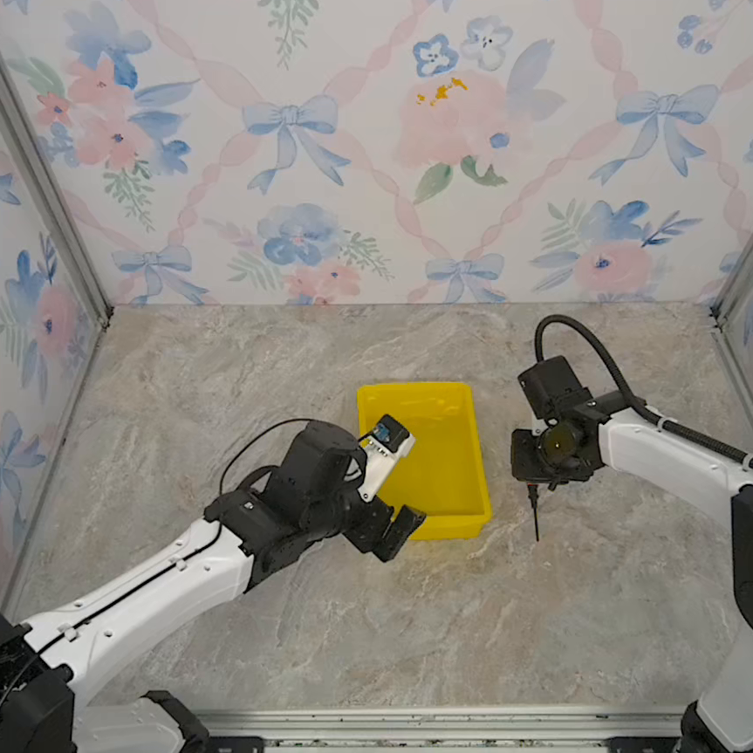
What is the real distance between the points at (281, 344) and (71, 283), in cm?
39.0
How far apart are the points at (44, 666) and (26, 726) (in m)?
0.036
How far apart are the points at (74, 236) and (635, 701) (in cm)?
110.0
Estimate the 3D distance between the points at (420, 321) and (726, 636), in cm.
68.4
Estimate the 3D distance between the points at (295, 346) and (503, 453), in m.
0.414
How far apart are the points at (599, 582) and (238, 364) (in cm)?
67.6
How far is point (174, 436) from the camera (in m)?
1.052
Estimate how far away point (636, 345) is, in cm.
117.3
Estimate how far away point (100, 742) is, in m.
0.528
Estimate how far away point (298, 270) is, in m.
1.192
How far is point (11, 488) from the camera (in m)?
0.975
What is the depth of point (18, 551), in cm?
98.2
